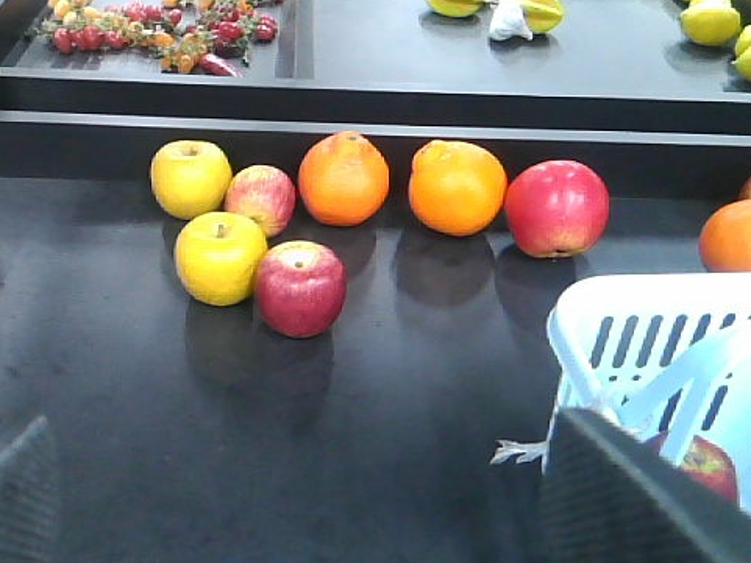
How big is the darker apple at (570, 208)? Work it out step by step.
Actual span ≈ 9.0 cm
Edges: (505, 208), (608, 208)
Span in the image = 608 - 505 = 103 px
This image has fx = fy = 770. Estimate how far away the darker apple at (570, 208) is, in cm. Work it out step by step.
Depth = focal length · actual span / span in the image = 770 · 9.0 / 103 = 67.3 cm
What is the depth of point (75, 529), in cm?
49.3
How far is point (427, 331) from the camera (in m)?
0.658
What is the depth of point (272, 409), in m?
0.580
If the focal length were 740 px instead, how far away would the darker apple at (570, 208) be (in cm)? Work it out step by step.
Depth = focal length · actual span / span in the image = 740 · 9.0 / 103 = 64.7 cm
